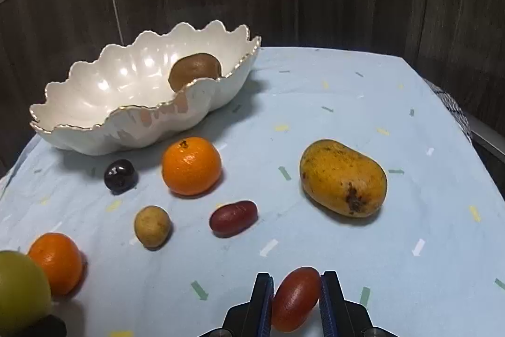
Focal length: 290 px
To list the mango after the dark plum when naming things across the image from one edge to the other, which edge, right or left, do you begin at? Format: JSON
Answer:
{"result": "left"}
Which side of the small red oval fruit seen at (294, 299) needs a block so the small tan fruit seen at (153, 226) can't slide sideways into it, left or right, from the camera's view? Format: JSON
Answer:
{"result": "left"}
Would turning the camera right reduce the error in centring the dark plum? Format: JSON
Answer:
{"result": "no"}
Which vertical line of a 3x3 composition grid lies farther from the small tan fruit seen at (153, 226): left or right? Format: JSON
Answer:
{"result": "right"}
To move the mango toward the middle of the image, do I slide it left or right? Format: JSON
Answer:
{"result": "left"}
